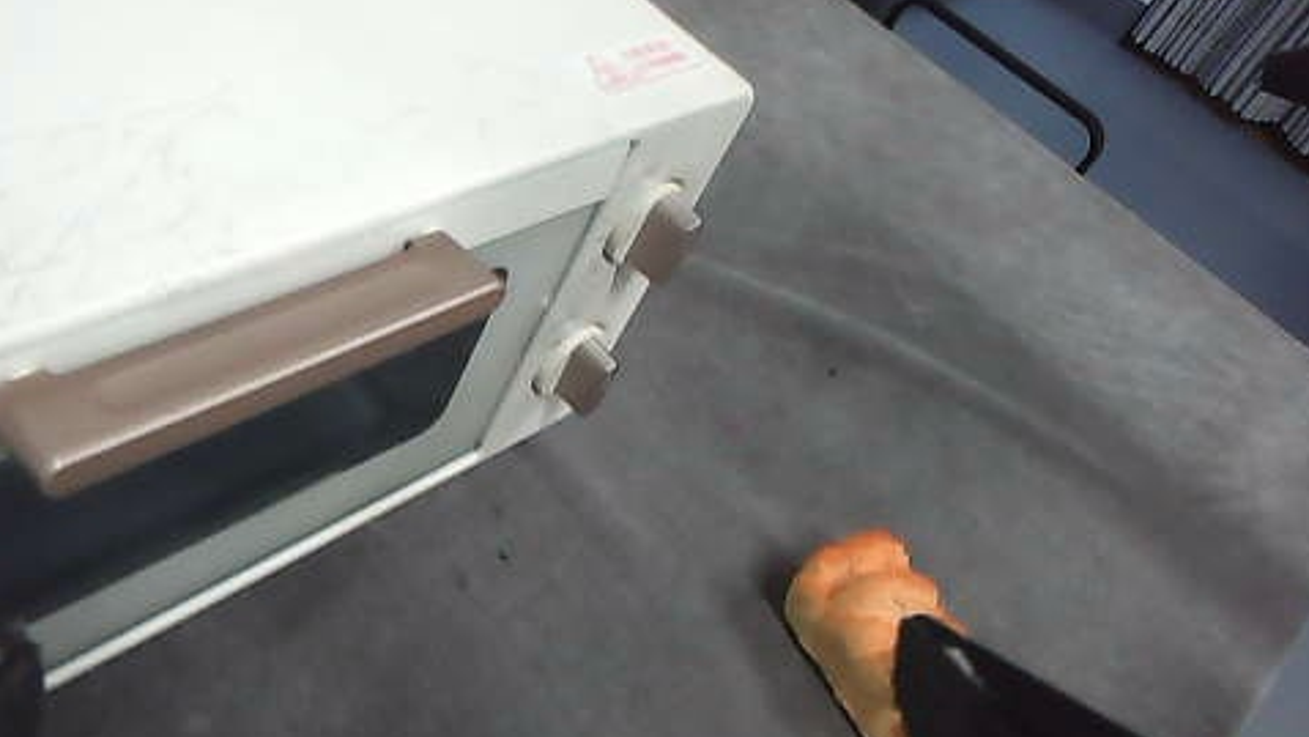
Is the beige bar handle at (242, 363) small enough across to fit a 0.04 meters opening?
yep

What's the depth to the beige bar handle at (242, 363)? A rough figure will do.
28 centimeters

